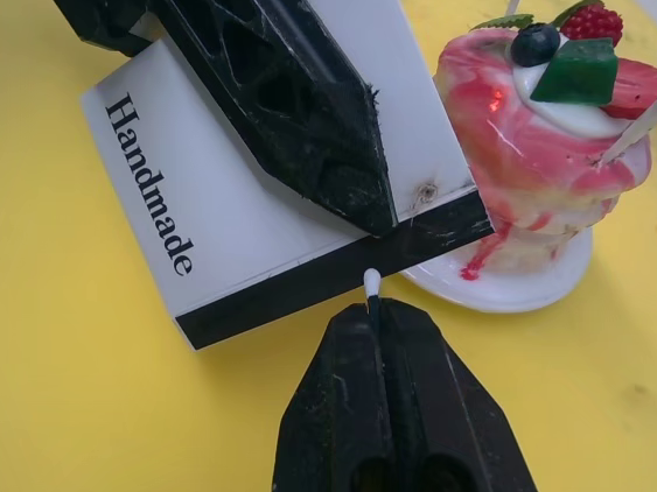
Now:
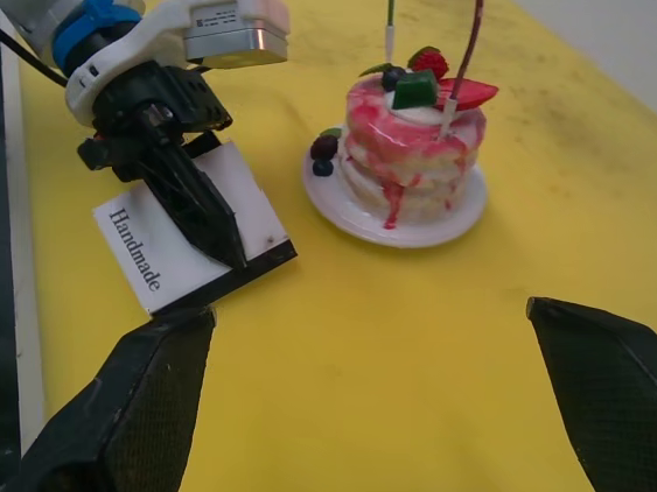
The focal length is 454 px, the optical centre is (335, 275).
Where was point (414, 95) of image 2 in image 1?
[579, 82]
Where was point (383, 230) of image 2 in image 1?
[459, 280]
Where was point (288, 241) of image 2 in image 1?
moved
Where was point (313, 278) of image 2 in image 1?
hidden
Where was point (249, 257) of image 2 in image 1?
moved
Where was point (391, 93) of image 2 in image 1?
[532, 71]
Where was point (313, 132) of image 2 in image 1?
hidden
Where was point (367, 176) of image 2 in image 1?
hidden
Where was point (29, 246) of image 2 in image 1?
out of view
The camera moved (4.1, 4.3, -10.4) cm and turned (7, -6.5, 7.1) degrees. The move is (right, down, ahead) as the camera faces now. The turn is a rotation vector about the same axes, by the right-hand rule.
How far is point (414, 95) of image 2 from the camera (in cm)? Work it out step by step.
Match in image 1: (579, 82)
Lens distortion: small
Corrected for the turn = (579, 82) rotated by (-7, 6.5, -7.1) degrees = (612, 102)
Shift in x = 612 - 414 = 198 px
Pixels from centre = 612 - 335 = 277 px
Depth = (focal length * move right - pixels from centre * move ahead) / shift = (454 * 4.1 - 277 * (-10.4)) / 198 = (1861.4 - (-2880.8)) / 198 = 4742.2 / 198 = 24.0 cm
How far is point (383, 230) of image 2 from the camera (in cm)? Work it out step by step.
Match in image 1: (459, 280)
Lens distortion: small
Corrected for the turn = (459, 280) rotated by (-7, 6.5, -7.1) degrees = (521, 318)
Shift in x = 521 - 383 = 138 px
Pixels from centre = 521 - 335 = 186 px
Depth = (focal length * move right - pixels from centre * move ahead) / shift = (454 * 4.1 - 186 * (-10.4)) / 138 = (1861.4 - (-1934.4)) / 138 = 3795.8 / 138 = 27.5 cm
